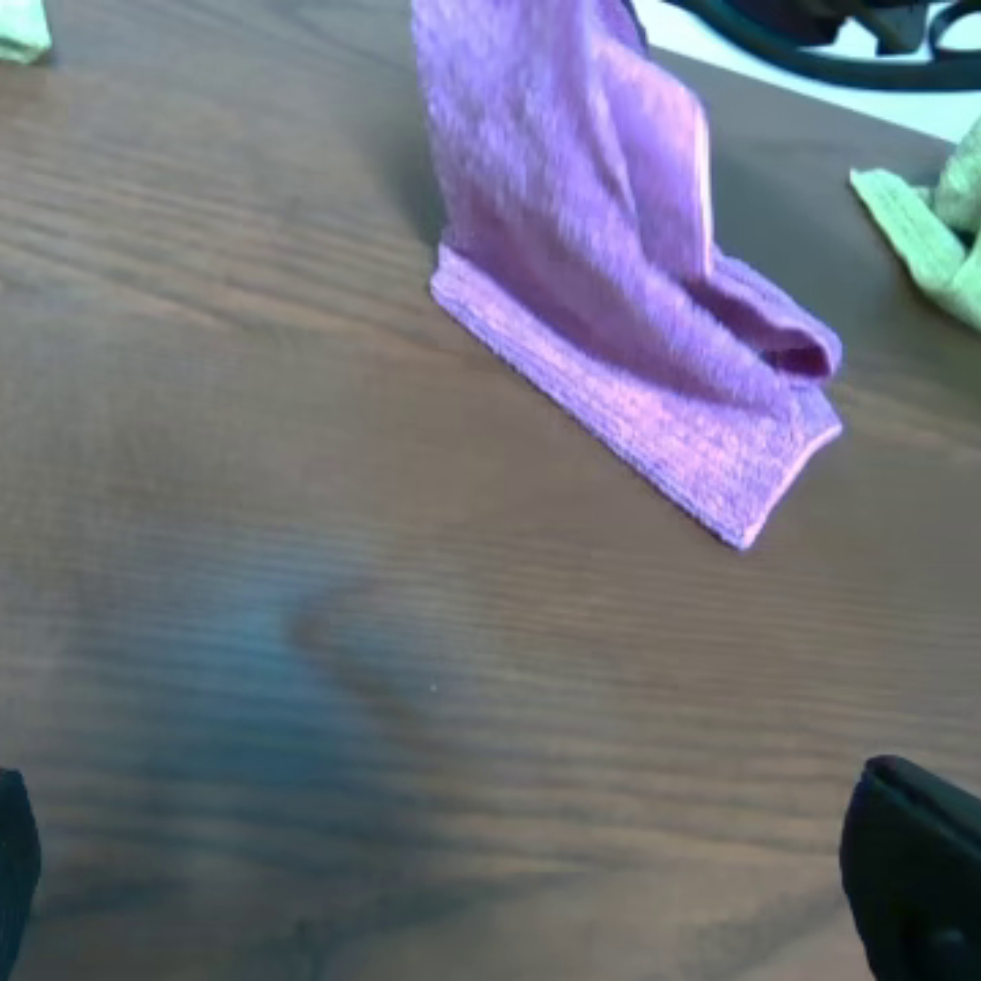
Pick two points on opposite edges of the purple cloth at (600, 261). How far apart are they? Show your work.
Actual span: about 9.8 cm
Opposite edges: (475, 335), (710, 198)
Span in pixels = sqrt((710 - 475)^2 + (335 - 198)^2) = 272 px
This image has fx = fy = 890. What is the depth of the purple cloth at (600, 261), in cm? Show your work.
Distance = focal length * actual span / span in pixels = 890 * 9.8 / 272 = 32.1 cm
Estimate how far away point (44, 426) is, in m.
0.261
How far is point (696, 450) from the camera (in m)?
0.330
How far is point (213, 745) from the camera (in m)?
0.221
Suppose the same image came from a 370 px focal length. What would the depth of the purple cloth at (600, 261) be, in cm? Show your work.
Distance = focal length * actual span / span in pixels = 370 * 9.8 / 272 = 13.3 cm
